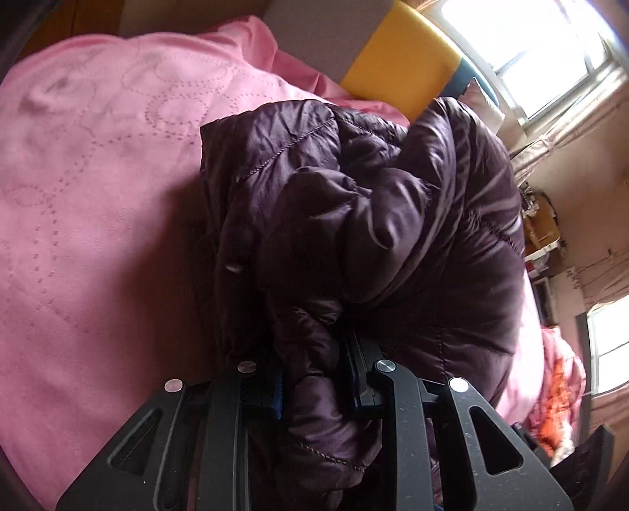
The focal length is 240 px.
Question: Give a pixel on the dark purple quilted puffer jacket, and its distance along the optical axis in cm. If it isn't there, say "absent".
Answer: (374, 236), 7.8 cm

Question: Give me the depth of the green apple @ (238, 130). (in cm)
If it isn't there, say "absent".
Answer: absent

